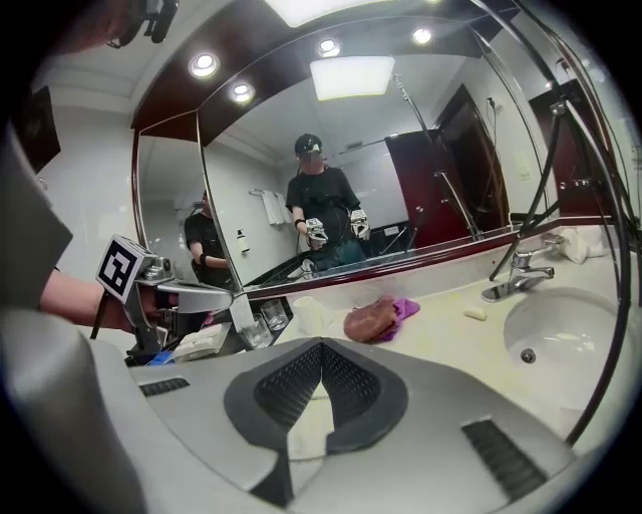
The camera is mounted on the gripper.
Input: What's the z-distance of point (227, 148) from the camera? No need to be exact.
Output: 102 centimetres
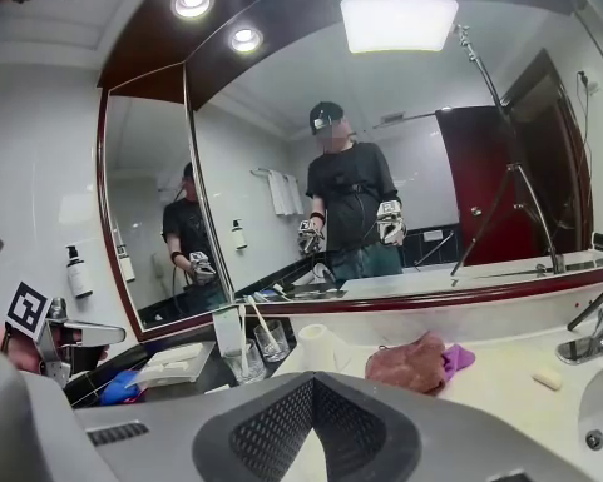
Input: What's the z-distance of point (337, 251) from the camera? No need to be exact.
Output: 107 centimetres
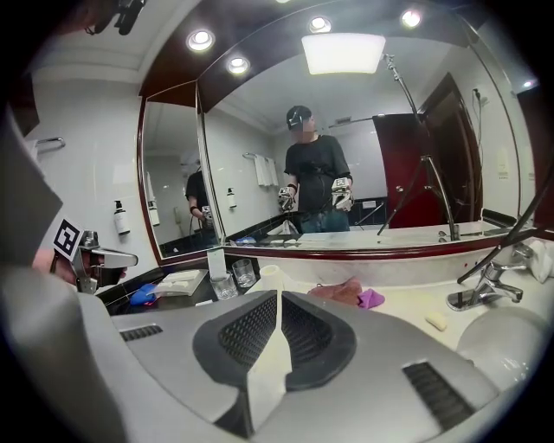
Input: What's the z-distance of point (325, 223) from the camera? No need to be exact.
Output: 98 centimetres
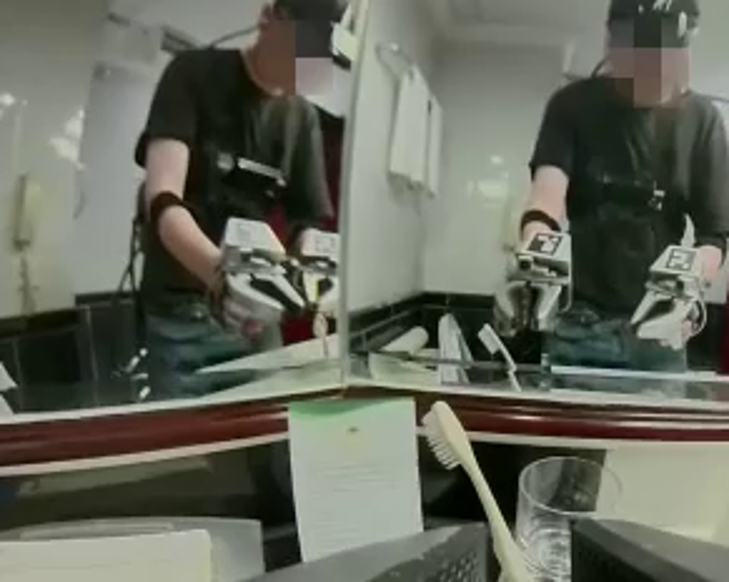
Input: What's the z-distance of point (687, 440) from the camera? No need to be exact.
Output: 22 centimetres
